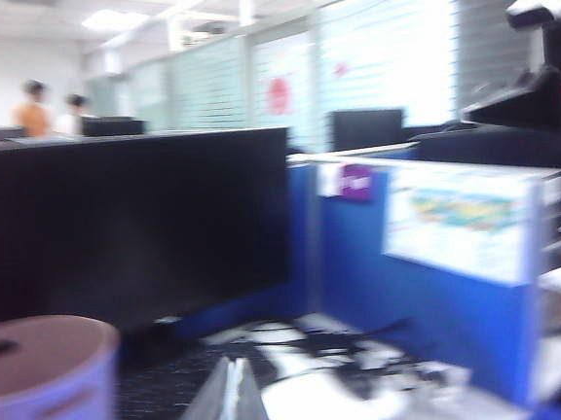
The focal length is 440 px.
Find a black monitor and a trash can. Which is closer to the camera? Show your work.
Black monitor: pixel (129, 232), depth ≈ 78.3 cm
Trash can: pixel (38, 367), depth ≈ 61.3 cm
Compare the depths: 61.3 < 78.3
Closer to the camera: trash can
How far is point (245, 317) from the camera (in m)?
1.160
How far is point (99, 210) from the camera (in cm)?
74.5
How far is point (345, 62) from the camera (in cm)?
266.3
